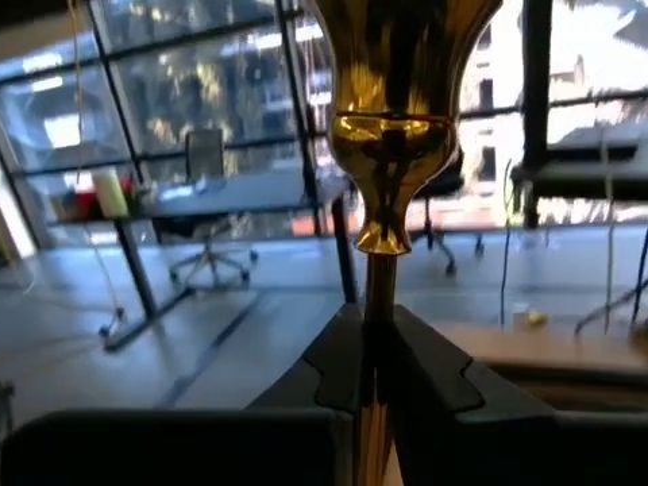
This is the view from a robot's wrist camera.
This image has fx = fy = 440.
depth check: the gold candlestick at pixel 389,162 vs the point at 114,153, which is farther point at 114,153
